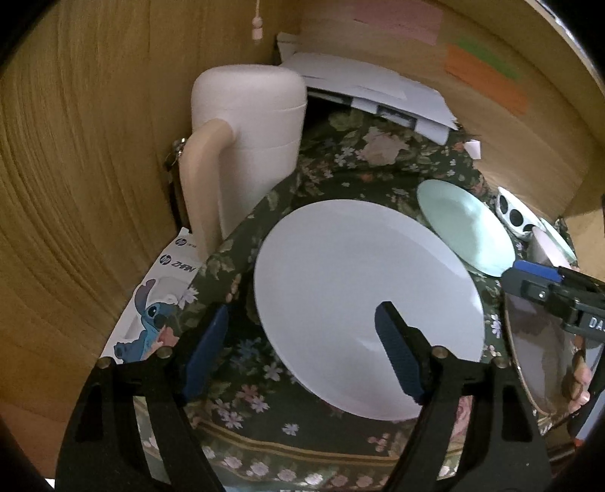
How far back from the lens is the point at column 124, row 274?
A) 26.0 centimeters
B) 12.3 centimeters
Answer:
B) 12.3 centimeters
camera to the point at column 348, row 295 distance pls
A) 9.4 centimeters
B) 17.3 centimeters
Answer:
B) 17.3 centimeters
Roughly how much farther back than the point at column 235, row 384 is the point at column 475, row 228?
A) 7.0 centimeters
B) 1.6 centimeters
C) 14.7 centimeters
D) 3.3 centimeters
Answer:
C) 14.7 centimeters
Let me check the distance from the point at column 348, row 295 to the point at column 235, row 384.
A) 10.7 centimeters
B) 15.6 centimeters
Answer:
A) 10.7 centimeters
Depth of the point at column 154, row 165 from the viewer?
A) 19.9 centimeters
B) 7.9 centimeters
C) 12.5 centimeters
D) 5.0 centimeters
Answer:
C) 12.5 centimeters
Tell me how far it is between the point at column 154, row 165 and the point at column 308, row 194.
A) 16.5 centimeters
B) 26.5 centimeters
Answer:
A) 16.5 centimeters
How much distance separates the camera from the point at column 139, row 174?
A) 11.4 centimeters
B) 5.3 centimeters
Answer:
A) 11.4 centimeters
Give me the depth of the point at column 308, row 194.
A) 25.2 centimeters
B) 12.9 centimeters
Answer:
A) 25.2 centimeters
